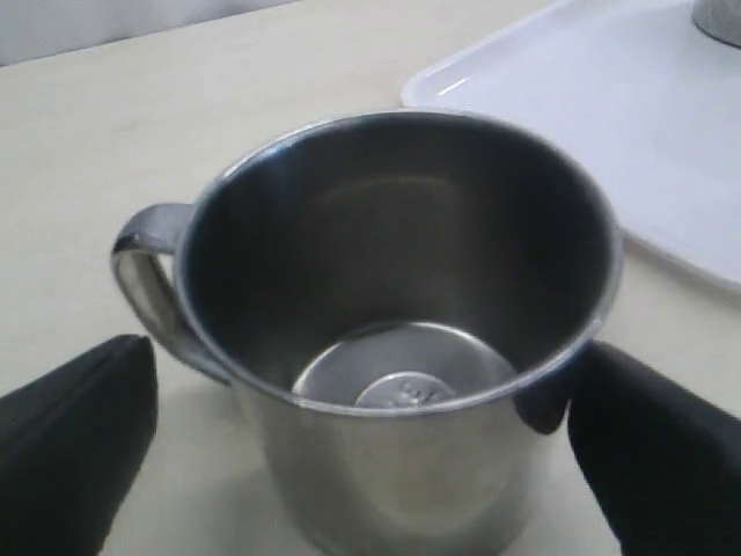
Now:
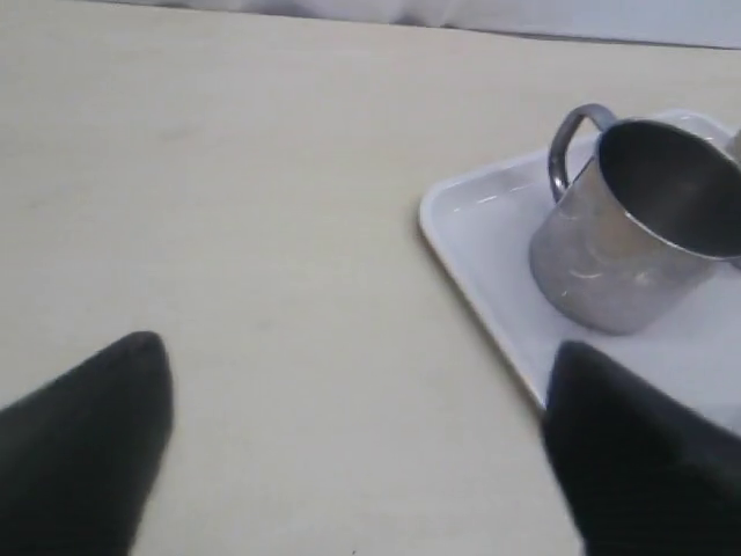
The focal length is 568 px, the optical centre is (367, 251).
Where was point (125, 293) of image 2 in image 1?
[85, 265]
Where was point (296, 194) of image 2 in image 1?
[263, 137]
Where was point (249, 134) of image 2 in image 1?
[202, 108]
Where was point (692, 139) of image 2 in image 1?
out of view
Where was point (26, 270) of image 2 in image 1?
out of view
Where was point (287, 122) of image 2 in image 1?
[241, 89]
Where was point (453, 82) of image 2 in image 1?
[405, 17]
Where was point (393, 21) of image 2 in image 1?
out of view
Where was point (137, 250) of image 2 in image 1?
[94, 226]
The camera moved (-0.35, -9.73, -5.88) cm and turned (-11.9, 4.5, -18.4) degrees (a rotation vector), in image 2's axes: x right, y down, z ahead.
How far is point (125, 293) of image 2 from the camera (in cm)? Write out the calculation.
In image 1: (85, 265)
Lens distortion: small
With the camera's turn undone = (85, 265) rotated by (11.9, -4.5, 18.4) degrees = (47, 40)
Shift in y = 40 - 293 = -253 px
Pixels from centre = 40 - 251 = -211 px
Depth = (focal length × move down - pixels from centre × move ahead) / shift = (568 × (-9.73) - (-211) × (-5.88)) / (-253) = (-5526.64 - 1240.68) / (-253) = -6767.32 / (-253) = 26.7 cm
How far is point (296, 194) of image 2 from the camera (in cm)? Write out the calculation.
In image 1: (263, 137)
Lens distortion: small
With the camera's turn undone = (263, 137) rotated by (11.9, -4.5, 18.4) degrees = (273, -32)
Shift in y = -32 - 194 = -226 px
Pixels from centre = -32 - 251 = -283 px
Depth = (focal length × move down - pixels from centre × move ahead) / shift = (568 × (-9.73) - (-283) × (-5.88)) / (-226) = (-5526.64 - 1664.04) / (-226) = -7190.68 / (-226) = 31.8 cm
